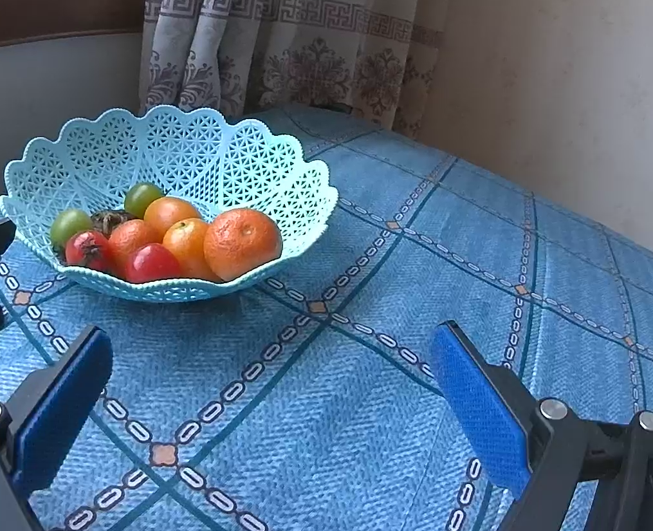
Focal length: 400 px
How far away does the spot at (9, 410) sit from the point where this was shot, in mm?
58
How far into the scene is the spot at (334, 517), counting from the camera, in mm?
144
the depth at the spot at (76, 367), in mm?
78
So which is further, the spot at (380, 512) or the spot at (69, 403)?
spot at (380, 512)
